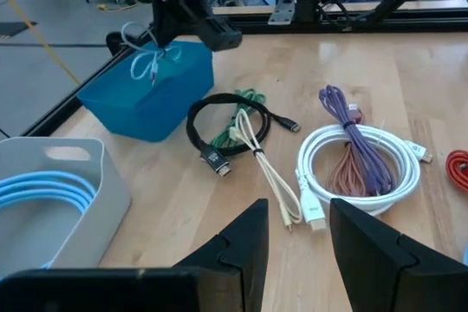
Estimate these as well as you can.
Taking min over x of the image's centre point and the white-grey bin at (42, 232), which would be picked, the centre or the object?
the object
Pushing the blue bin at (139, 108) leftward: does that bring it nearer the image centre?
no
